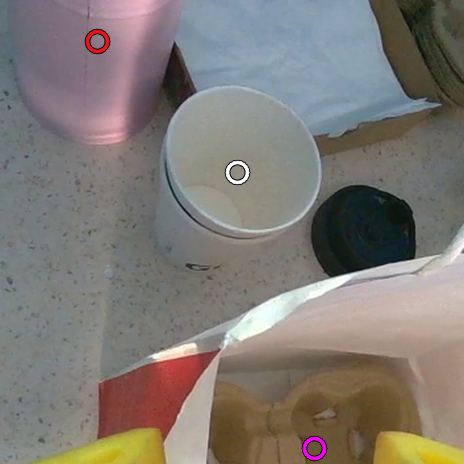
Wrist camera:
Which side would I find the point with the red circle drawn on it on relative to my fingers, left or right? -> Left.
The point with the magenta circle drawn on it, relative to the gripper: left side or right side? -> Right.
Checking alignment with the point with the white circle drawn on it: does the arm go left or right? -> Left.
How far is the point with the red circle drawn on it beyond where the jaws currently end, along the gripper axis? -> 23.5 cm.
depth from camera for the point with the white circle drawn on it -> 34.7 cm.
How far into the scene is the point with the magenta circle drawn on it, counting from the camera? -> 35.2 cm.
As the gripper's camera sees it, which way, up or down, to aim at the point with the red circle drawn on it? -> Up.
